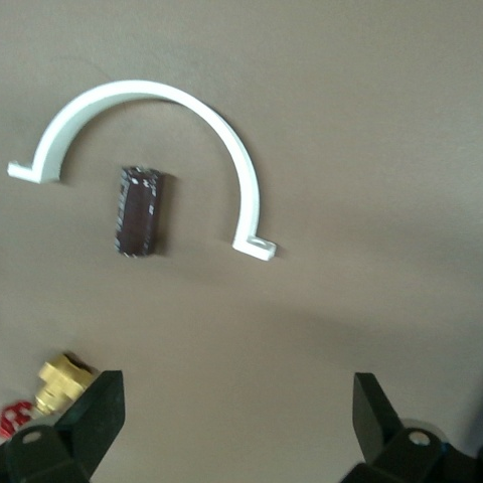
Prompt: How far is the dark brown electrolytic capacitor at (142, 185) beyond where the jaws currently end, along the gripper axis?
Response: 11.3 cm

Prompt: State the lateral offset of the white clamp at (102, 98) with respect to the gripper tips.
Response: 9.8 cm left

Prompt: I want to point straight at the dark brown electrolytic capacitor at (142, 185). In my camera view, up or down?
Response: Up

Prompt: In its own camera frame, must the tool tip rise or drop to point straight at the white clamp at (102, 98)?
Response: Up

Prompt: Looking down the gripper's axis, how far ahead of the tips is the brass fitting at (65, 376)?
Response: 14.7 cm

Prompt: The white clamp at (102, 98): how far in front of the fingers, along the direction the hand points?
Response: 11.0 cm

